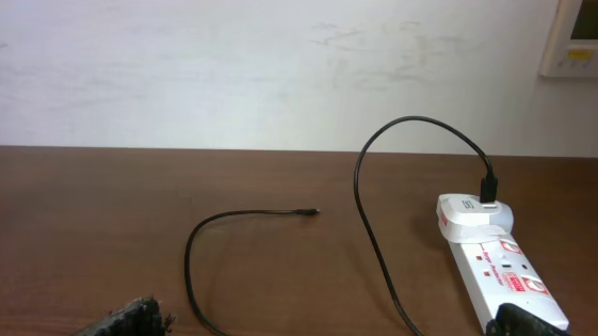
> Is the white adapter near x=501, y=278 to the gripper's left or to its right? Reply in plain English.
The white adapter near x=501, y=278 lies to the gripper's right.
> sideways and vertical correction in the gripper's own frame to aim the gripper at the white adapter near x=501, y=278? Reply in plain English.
To center the white adapter near x=501, y=278 on the tool axis, the gripper moves 15.6 centimetres to the right and 13.3 centimetres down.
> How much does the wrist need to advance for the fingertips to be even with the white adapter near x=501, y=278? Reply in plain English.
Counting only the direction the gripper points, the white adapter near x=501, y=278 is ahead of the jaw tips by 18.2 centimetres.
